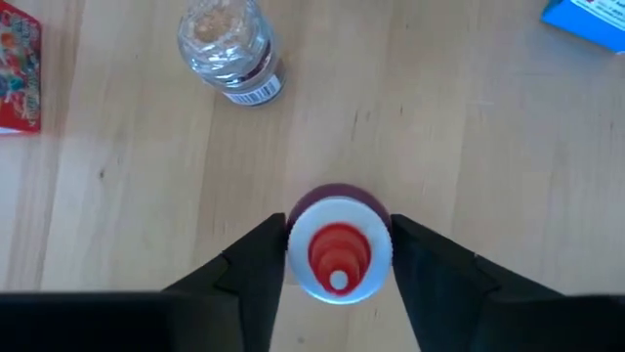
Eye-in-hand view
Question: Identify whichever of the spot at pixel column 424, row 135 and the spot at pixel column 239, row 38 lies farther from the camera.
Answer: The spot at pixel column 424, row 135.

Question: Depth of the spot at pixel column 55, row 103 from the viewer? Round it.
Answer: 8 inches.

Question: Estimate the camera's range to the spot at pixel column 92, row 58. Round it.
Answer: 8 inches.

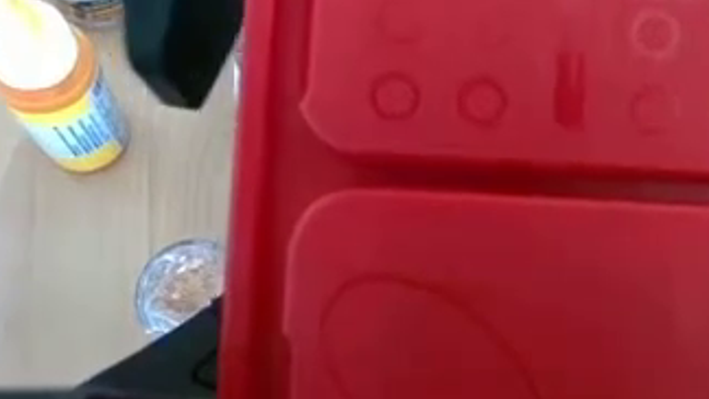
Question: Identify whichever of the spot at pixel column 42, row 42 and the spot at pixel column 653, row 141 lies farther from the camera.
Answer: The spot at pixel column 42, row 42.

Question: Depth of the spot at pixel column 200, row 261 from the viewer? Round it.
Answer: 10 inches.

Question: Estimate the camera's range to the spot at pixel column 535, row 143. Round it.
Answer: 2 inches.

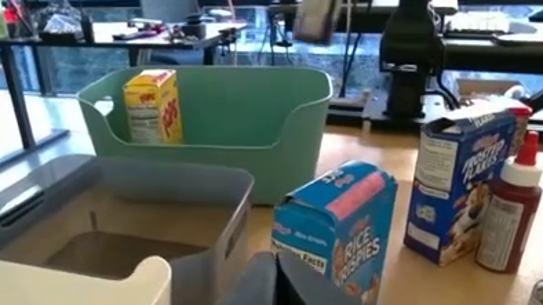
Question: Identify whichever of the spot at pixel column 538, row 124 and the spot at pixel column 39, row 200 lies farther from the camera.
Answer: The spot at pixel column 538, row 124.

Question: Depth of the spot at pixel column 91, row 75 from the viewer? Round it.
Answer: 140 inches.

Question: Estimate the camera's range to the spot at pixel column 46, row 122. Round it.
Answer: 128 inches.

